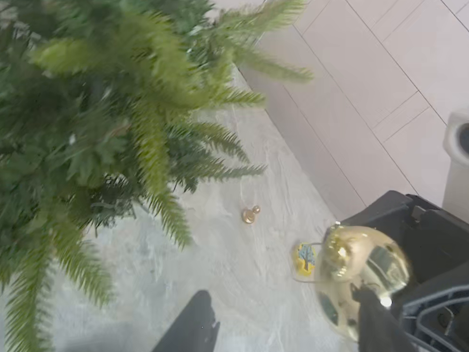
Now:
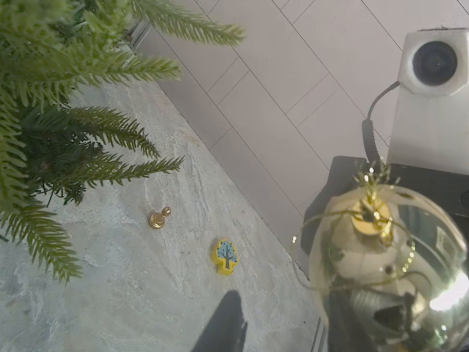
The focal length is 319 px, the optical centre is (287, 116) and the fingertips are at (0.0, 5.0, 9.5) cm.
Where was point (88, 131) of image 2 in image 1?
[202, 139]
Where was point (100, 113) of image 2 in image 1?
[210, 127]
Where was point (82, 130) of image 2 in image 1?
[198, 139]
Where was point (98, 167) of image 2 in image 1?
[207, 167]
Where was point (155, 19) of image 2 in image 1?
[250, 62]
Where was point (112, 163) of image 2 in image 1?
[217, 165]
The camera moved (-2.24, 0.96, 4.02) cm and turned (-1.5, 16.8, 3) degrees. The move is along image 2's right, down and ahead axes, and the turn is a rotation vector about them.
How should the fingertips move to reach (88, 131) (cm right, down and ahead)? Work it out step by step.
Same point in image 1: (202, 139)
Lens distortion: small, but non-square pixels can throw off triangulation
Depth by eye ≈ 20.8 cm
Right of the camera ≈ -13.0 cm
Down from the camera ≈ 0.8 cm
From the fingertips = (right, down, depth) − fingertips = (-13.0, 0.8, 20.8) − (0.0, 5.0, 9.5) = (-13.0, -4.2, 11.3) cm
Would closing now pinch that exact spot? no
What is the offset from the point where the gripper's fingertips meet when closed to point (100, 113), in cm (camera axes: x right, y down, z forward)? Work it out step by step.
Same point in image 1: (210, 127)
Lens distortion: small, but non-square pixels can throw off triangulation
Depth by eye ≈ 21.7 cm
Right of the camera = (x − centre x) × depth ÷ focal length = (100 − 287) × 21.7 ÷ 319 = -12.7 cm
Down from the camera = (y − centre y) × depth ÷ focal length = (113 − 116) × 21.7 ÷ 319 = -0.2 cm
From the fingertips = (right, down, depth) − fingertips = (-12.7, -0.2, 21.7) − (0.0, 5.0, 9.5) = (-12.7, -5.2, 12.2) cm
Would closing now pinch that exact spot? no
